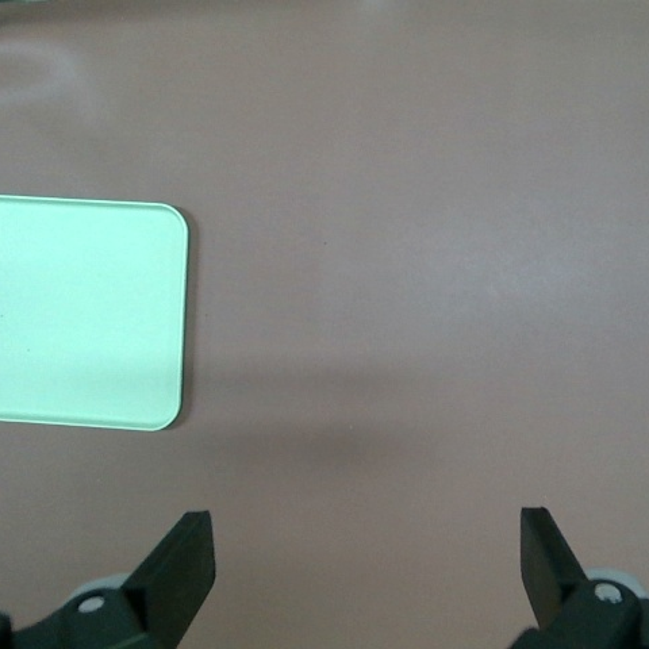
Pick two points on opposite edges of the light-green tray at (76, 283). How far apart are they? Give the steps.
Actual size ≈ 26.5 cm
Edge pixels: (68, 423), (78, 200)
Size in pixels = √((78 − 68)² + (423 − 200)²) = 223 px
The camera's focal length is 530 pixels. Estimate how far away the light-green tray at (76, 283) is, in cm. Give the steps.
Depth = focal length × actual size / size in pixels = 530 × 26.5 / 223 = 63.0 cm
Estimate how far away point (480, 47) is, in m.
0.59
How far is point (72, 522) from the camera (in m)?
0.63
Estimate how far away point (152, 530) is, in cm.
62.3
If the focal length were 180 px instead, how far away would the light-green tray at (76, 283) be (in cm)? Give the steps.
Depth = focal length × actual size / size in pixels = 180 × 26.5 / 223 = 21.4 cm
